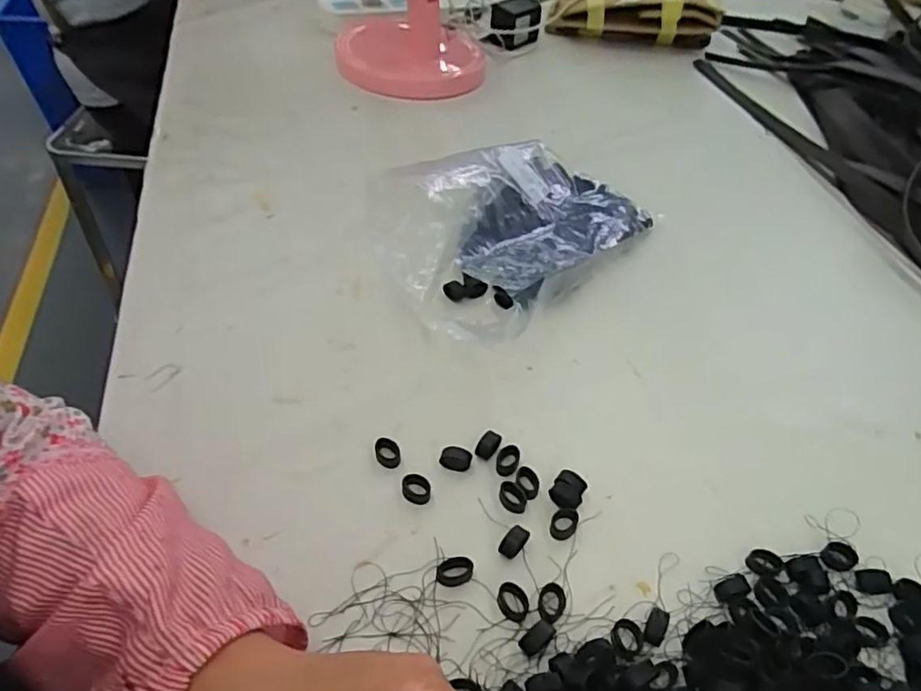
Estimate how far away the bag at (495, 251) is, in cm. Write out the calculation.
Endpoints: (375, 225), (651, 225)
Physical size ≈ 23.7 cm
Size in the image = 651 - 375 = 276 px
Focal length ≈ 590 px
Depth = focal length * physical size / size in the image = 590 * 23.7 / 276 = 50.7 cm
